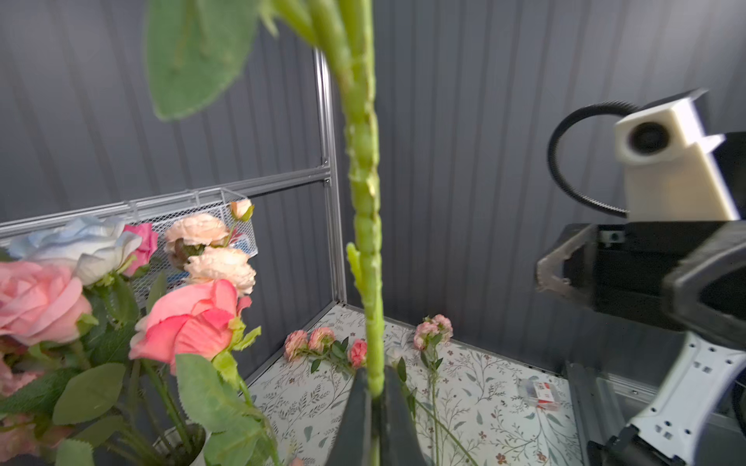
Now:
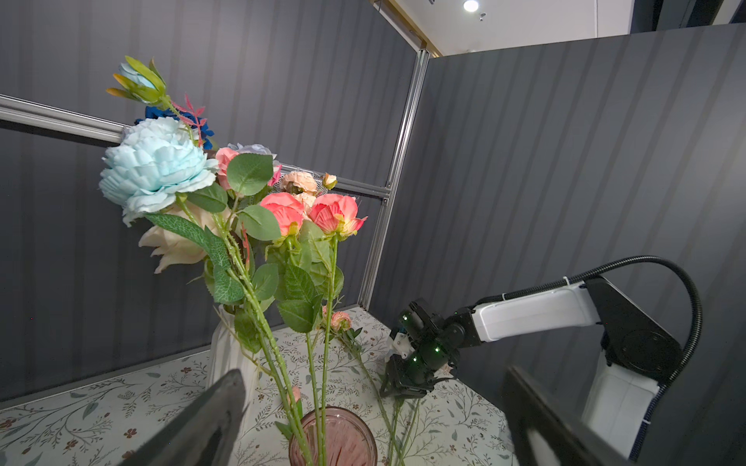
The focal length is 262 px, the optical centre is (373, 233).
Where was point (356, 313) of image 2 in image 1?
[336, 315]
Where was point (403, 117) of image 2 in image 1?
[316, 67]
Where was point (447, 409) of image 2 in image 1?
[462, 389]
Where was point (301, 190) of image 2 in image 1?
[201, 246]
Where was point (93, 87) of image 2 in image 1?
out of view
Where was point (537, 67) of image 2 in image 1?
out of view
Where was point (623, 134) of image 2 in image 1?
[583, 27]
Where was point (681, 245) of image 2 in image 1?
hidden
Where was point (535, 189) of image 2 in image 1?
[494, 122]
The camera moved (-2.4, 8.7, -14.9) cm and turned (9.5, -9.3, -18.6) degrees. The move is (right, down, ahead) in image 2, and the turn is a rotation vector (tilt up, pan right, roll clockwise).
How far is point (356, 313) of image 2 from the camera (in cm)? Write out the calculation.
In image 1: (336, 315)
Lens distortion: small
Without the rotation = (336, 315) rotated by (-9.5, 9.3, 18.6) degrees = (345, 353)
Parallax in y = 353 - 313 = 40 px
Pixels from centre = 353 - 233 = 120 px
Depth = (focal length * move down - pixels from centre * move ahead) / parallax = (262 * 8.7 - 120 * (-14.9)) / 40 = (2279.4 - (-1788)) / 40 = 4067.4 / 40 = 101.7 cm
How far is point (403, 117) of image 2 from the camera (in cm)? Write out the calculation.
In image 1: (316, 67)
Lens distortion: small, but non-square pixels can throw off triangulation
Depth ≈ 98.9 cm
